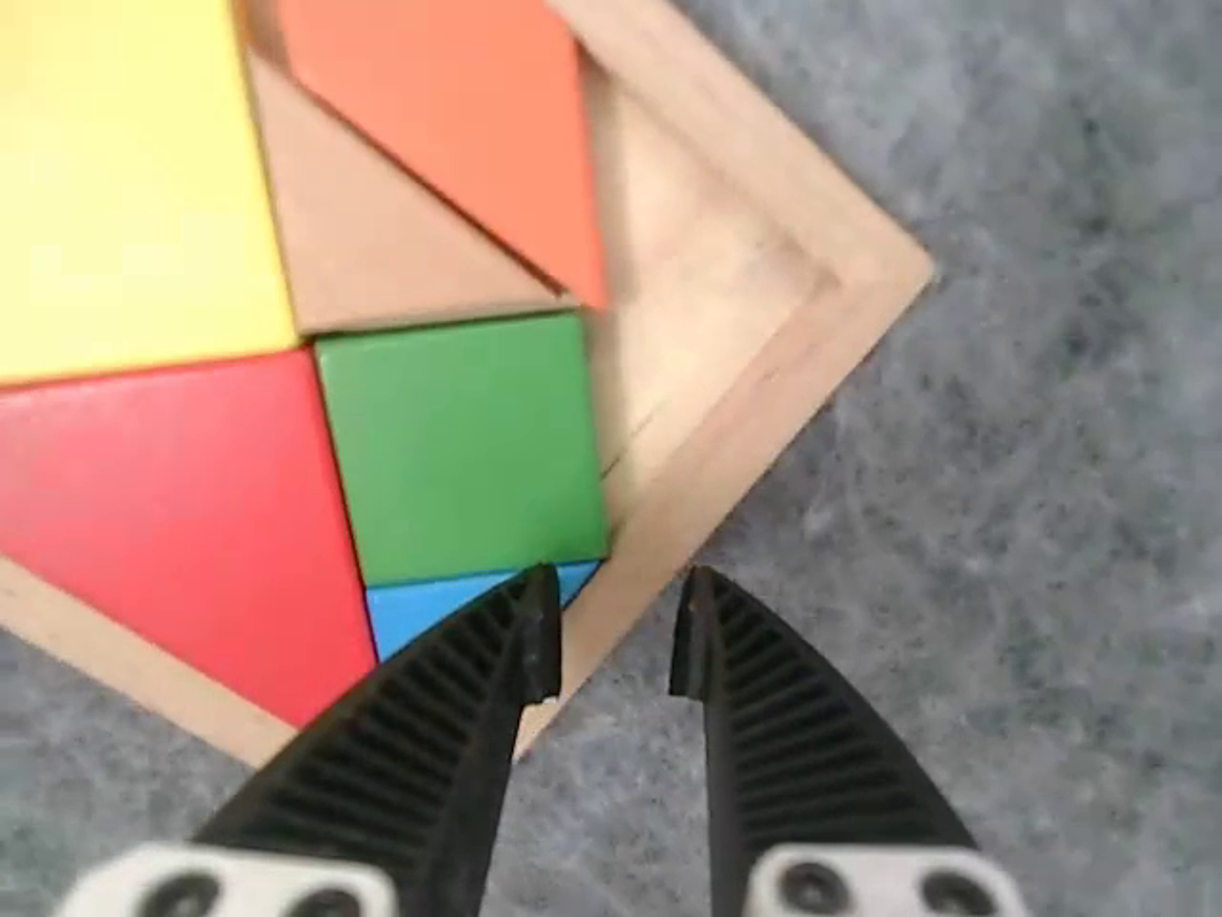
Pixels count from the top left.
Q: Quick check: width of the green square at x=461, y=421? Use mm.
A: I'd estimate 35 mm.
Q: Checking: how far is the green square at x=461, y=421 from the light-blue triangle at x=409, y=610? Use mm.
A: About 30 mm.
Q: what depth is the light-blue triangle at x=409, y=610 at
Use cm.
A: The camera is 12.6 cm from the light-blue triangle at x=409, y=610.
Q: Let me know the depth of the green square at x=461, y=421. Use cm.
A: Looks like 11.9 cm.
